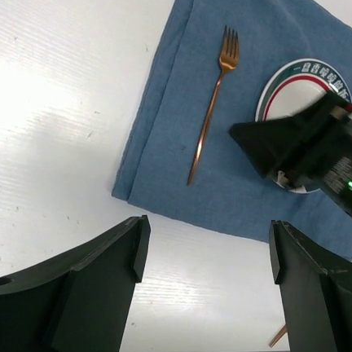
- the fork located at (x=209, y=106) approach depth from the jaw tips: 0.268 m
